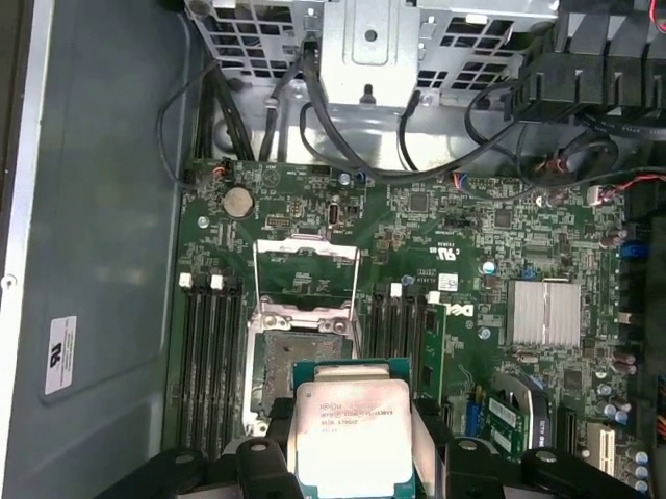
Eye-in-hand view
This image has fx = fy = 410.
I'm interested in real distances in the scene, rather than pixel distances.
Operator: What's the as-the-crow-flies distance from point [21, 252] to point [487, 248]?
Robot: 25.5 centimetres
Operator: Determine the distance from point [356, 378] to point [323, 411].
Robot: 1.8 centimetres
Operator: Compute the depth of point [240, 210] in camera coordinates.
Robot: 27.7 centimetres
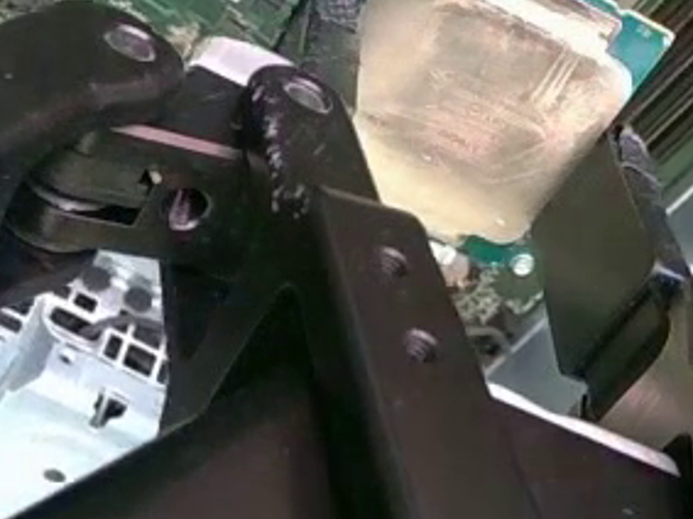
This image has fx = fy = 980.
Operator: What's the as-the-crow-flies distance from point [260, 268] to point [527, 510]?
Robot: 3.9 centimetres
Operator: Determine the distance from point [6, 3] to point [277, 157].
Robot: 21.1 centimetres
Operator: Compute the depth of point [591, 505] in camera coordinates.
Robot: 8.3 centimetres
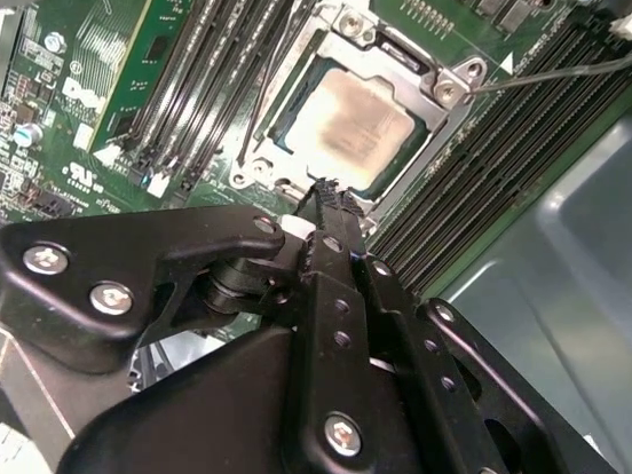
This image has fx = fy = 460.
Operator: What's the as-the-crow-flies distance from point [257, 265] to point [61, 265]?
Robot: 4.9 centimetres
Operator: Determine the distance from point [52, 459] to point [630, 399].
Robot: 14.8 centimetres
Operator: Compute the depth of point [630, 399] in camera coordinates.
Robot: 13.4 centimetres
